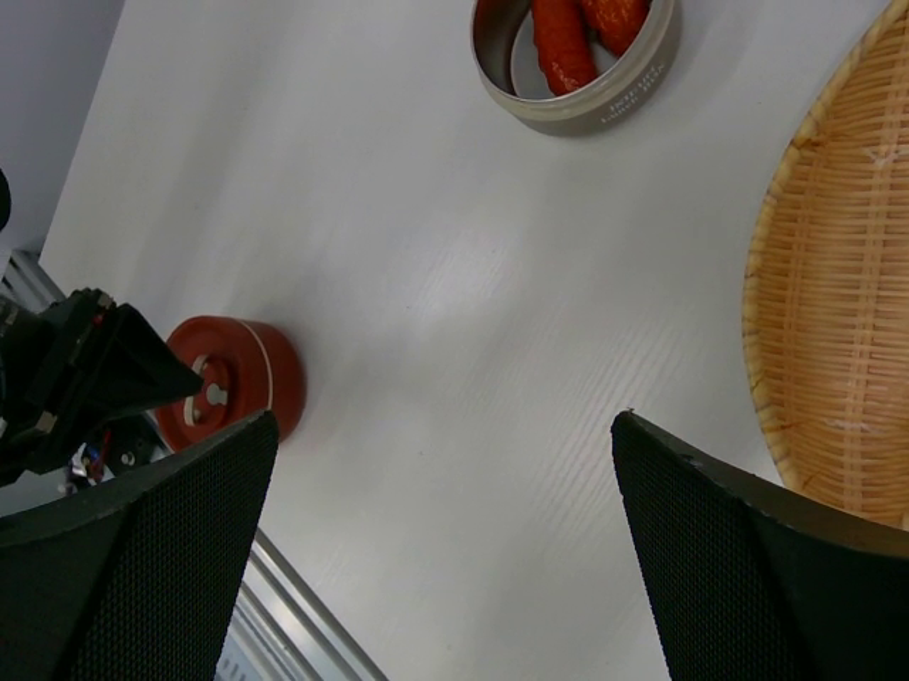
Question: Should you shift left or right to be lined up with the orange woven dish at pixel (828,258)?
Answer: My answer: right.

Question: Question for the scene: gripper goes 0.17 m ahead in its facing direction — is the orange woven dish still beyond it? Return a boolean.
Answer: false

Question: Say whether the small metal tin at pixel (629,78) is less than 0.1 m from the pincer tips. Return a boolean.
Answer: false

